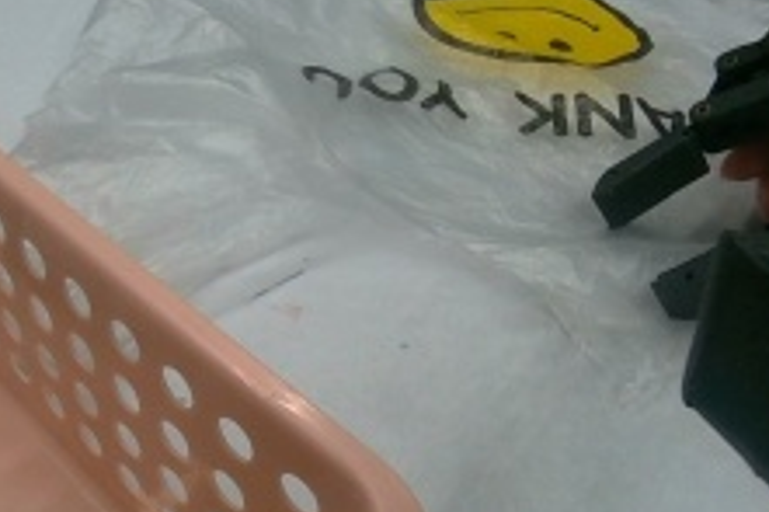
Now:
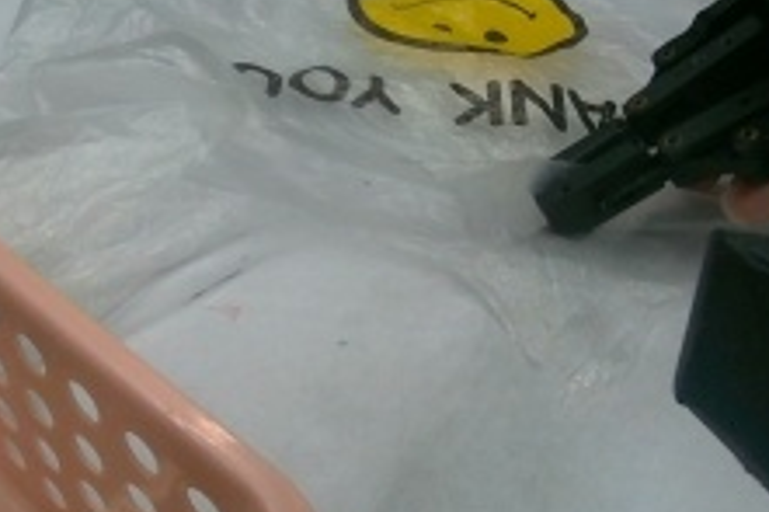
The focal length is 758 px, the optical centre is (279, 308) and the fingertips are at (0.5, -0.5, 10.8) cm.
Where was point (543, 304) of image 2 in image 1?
[605, 313]
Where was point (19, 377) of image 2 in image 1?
[107, 363]
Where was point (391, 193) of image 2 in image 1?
[455, 198]
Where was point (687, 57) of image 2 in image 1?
[759, 74]
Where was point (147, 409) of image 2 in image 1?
[248, 394]
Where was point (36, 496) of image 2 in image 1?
[108, 482]
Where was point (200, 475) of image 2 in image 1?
[298, 460]
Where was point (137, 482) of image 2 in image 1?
[226, 468]
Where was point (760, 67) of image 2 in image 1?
out of view
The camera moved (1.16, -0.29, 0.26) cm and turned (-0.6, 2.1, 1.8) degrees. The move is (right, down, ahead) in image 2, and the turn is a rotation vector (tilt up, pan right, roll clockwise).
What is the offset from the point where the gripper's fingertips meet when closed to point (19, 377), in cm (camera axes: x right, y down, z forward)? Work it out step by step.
Same point in image 1: (107, 363)
Lens distortion: small
Without the rotation = (107, 363) rotated by (0.6, -2.1, -1.8) degrees = (79, 361)
Shift in x = 79 − 19 = 60 px
Pixels from centre = 79 − 279 = -200 px
Depth = (focal length × move right − pixels from centre × move ahead) ÷ shift = (758 × 1.16 − (-200) × 0.26) ÷ 60 = (879.28 − (-52)) ÷ 60 = 931.28 ÷ 60 = 15.5 cm
Right of the camera = (x − centre x) × depth ÷ focal length = (19 − 279) × 15.5 ÷ 758 = -5.3 cm
Down from the camera = (y − centre y) × depth ÷ focal length = (377 − 308) × 15.5 ÷ 758 = 1.4 cm
From the fingertips = (right, down, depth) − fingertips = (-5.3, 1.4, 15.5) − (0.5, -0.5, 10.8) = (-5.8, 1.9, 4.7) cm
Is that point where the fingertips would close? no
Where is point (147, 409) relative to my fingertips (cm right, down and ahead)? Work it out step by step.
Same point in image 1: (248, 394)
Lens distortion: small
Without the rotation = (248, 394) rotated by (0.6, -2.1, -1.8) degrees = (223, 388)
Shift in x = 223 − 147 = 76 px
Pixels from centre = 223 − 279 = -56 px
Depth = (focal length × move right − pixels from centre × move ahead) ÷ shift = (758 × 1.16 − (-56) × 0.26) ÷ 76 = (879.28 − (-14.56)) ÷ 76 = 893.84 ÷ 76 = 11.8 cm
Right of the camera = (x − centre x) × depth ÷ focal length = (147 − 279) × 11.8 ÷ 758 = -2.1 cm
Down from the camera = (y − centre y) × depth ÷ focal length = (409 − 308) × 11.8 ÷ 758 = 1.6 cm
From the fingertips = (right, down, depth) − fingertips = (-2.1, 1.6, 11.8) − (0.5, -0.5, 10.8) = (-2.6, 2.1, 1.0) cm
Is that point where the fingertips would close? no
